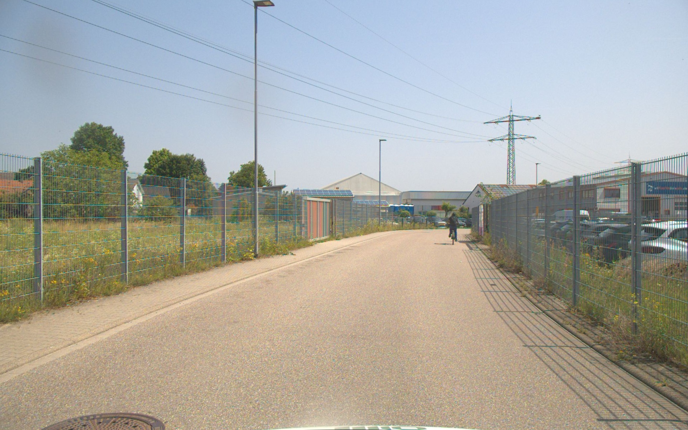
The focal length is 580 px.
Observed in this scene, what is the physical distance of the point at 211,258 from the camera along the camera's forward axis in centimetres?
1558

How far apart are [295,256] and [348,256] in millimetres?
1973

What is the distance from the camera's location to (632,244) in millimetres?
7161

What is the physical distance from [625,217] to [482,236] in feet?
89.7

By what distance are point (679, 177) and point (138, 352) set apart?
5944 mm

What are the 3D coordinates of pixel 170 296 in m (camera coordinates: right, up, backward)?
(-3.05, -1.38, -9.87)

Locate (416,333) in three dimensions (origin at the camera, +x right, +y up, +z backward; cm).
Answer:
(86, -149, -744)

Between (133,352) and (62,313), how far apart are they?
2708 mm

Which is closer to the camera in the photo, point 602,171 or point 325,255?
point 602,171

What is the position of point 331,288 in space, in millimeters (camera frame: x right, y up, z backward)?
(-351, -1468, -11567)

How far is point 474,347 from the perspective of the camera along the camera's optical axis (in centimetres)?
671

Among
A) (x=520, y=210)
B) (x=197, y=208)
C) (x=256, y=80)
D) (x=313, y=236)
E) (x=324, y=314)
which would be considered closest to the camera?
(x=324, y=314)

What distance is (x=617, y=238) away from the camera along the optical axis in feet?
25.1

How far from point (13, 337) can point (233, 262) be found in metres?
9.19

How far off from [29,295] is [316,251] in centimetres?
1343

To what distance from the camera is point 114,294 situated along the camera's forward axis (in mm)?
9724

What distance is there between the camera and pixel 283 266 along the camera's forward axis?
15.9m

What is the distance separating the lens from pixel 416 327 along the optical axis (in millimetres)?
7750

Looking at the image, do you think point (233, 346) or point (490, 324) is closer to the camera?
point (233, 346)

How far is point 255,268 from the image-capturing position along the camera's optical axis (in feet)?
48.2

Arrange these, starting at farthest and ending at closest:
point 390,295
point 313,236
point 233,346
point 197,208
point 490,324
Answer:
point 313,236
point 197,208
point 390,295
point 490,324
point 233,346

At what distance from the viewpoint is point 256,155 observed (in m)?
17.8

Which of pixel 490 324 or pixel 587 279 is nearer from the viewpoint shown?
pixel 490 324
